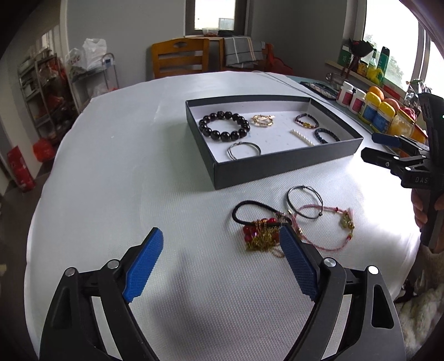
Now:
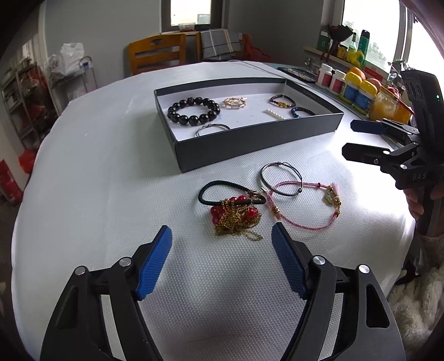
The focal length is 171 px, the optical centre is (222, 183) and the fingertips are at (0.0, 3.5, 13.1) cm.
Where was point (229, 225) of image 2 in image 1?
[261, 244]
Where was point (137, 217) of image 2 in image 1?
[171, 230]
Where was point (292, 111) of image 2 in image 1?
[315, 132]
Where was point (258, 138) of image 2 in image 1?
[286, 161]
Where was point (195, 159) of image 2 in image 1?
[229, 177]
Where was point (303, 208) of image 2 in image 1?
[321, 230]
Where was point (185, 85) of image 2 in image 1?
[216, 99]
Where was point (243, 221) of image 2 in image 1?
[272, 240]
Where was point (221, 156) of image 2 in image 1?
[252, 176]
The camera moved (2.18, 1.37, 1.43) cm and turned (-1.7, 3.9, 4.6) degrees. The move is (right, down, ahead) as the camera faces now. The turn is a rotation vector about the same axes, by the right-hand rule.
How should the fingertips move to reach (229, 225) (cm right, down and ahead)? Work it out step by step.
In image 1: (261, 244)
Lens distortion: too large to triangulate
Depth ≈ 12.7 cm
Right of the camera = (x − centre x) × depth ÷ focal length = (229 − 222) × 12.7 ÷ 171 = 0.5 cm
Down from the camera = (y − centre y) × depth ÷ focal length = (225 − 183) × 12.7 ÷ 171 = 3.1 cm
From the fingertips = (right, down, depth) − fingertips = (0.5, 3.1, 12.7) − (0.0, 3.5, 13.1) = (0.5, -0.4, -0.4) cm
Between the fingers? yes
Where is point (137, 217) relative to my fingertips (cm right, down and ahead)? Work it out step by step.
In image 1: (171, 230)
Lens distortion: too large to triangulate
Depth ≈ 14.1 cm
Right of the camera ≈ -7.7 cm
Down from the camera ≈ 3.1 cm
From the fingertips = (right, down, depth) − fingertips = (-7.7, 3.1, 14.1) − (0.0, 3.5, 13.1) = (-7.7, -0.4, 1.0) cm
Between the fingers? no
